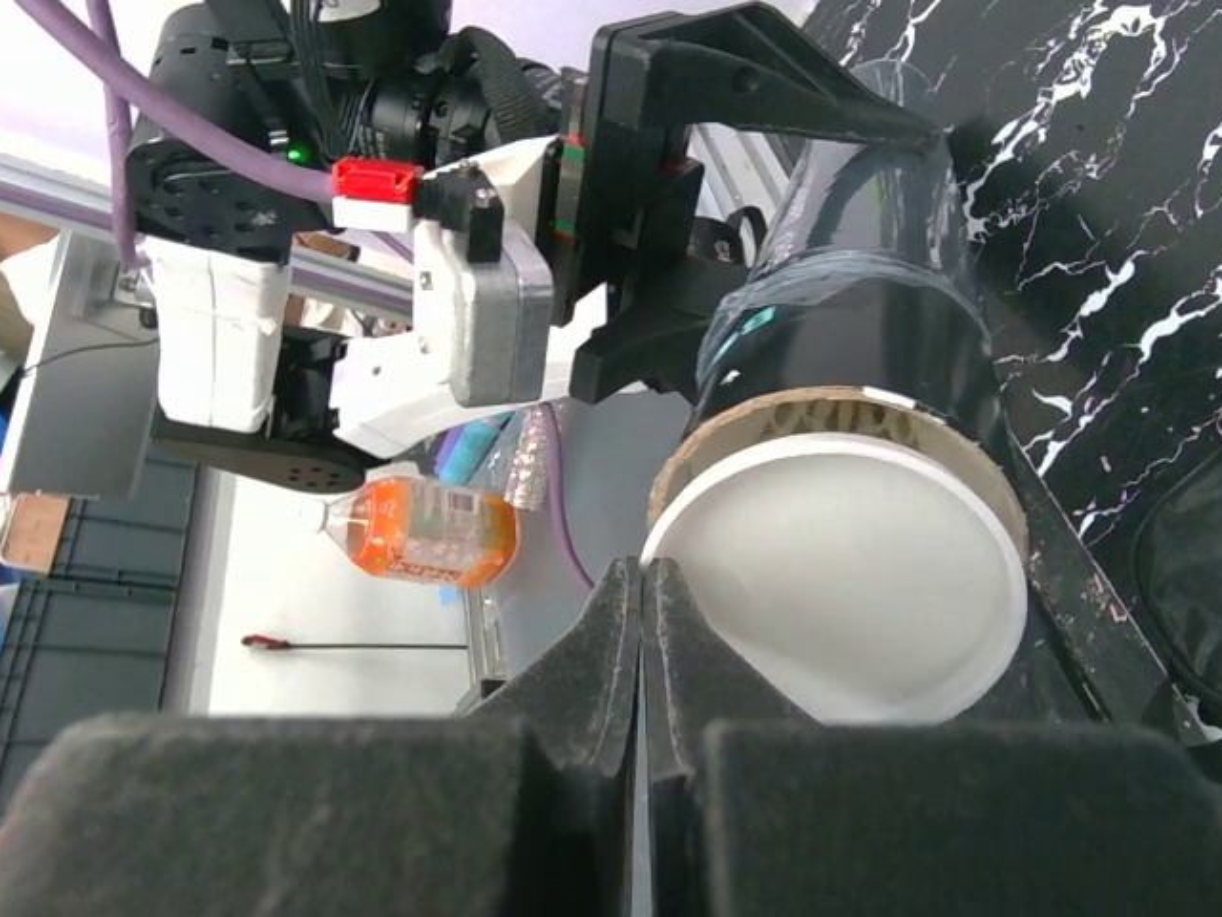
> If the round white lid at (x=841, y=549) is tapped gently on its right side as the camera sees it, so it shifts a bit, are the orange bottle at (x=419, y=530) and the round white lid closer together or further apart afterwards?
Closer together
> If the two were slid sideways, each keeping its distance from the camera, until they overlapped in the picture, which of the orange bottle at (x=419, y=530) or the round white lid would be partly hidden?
The orange bottle
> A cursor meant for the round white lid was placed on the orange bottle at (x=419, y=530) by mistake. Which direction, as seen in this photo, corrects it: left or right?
Right
